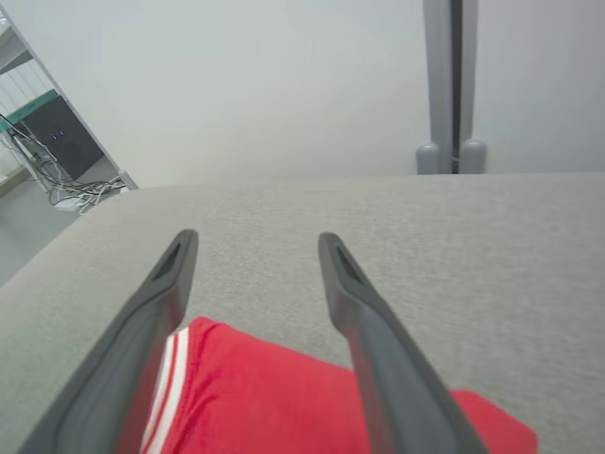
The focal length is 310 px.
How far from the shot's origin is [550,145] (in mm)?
535

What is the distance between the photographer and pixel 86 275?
35.9cm

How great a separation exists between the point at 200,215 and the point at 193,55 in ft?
1.40

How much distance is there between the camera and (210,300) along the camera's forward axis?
279 millimetres

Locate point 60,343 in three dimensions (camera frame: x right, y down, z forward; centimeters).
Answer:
(-24.2, 11.8, 27.8)

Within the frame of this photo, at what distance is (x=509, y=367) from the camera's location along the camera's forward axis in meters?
0.19

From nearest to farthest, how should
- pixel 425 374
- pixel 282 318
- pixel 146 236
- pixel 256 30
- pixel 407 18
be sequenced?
pixel 425 374 → pixel 282 318 → pixel 146 236 → pixel 407 18 → pixel 256 30

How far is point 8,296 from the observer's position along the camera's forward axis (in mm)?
367

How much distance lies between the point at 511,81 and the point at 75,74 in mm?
977

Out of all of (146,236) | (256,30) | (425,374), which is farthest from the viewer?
(256,30)

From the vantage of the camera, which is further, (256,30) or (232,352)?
(256,30)

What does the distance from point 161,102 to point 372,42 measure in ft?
1.74

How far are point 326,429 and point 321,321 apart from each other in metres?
0.08

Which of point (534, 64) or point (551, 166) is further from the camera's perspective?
point (551, 166)

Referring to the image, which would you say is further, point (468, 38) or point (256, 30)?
point (256, 30)

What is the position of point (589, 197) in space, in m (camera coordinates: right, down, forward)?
(0.244, -0.026, 0.286)

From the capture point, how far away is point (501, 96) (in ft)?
1.67

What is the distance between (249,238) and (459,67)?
1.281 feet

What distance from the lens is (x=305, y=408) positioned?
0.18 meters

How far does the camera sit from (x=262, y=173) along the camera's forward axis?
800 millimetres

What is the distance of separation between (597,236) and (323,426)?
24.7 cm

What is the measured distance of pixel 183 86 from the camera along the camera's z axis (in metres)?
0.69

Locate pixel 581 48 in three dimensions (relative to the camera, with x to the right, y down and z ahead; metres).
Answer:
(0.372, -0.238, 0.438)
